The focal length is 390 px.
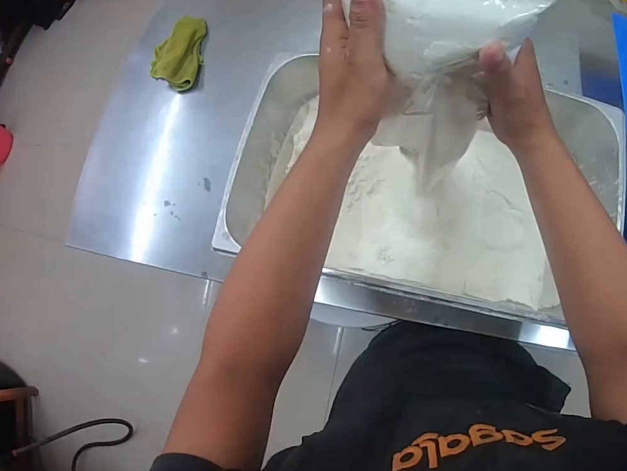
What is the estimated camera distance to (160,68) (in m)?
0.79

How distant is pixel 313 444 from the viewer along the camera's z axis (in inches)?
9.87

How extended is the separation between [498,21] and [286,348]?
303mm

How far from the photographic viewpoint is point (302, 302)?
1.069ft

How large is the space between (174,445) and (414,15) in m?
0.35

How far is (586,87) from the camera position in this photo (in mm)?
569

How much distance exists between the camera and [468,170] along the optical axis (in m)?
0.58

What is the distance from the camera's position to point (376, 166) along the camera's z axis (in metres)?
0.61

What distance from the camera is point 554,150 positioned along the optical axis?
27.3 centimetres

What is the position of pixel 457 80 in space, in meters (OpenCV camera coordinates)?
(0.106, -0.123, 0.271)

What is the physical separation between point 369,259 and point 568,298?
337 millimetres

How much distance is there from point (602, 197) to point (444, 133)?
1.006ft

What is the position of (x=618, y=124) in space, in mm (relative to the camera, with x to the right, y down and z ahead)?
(405, -169, 400)

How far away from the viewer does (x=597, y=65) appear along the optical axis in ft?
1.91

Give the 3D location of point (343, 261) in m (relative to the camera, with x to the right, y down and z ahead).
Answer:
(0.048, 0.041, 0.616)

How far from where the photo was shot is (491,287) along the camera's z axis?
1.760ft
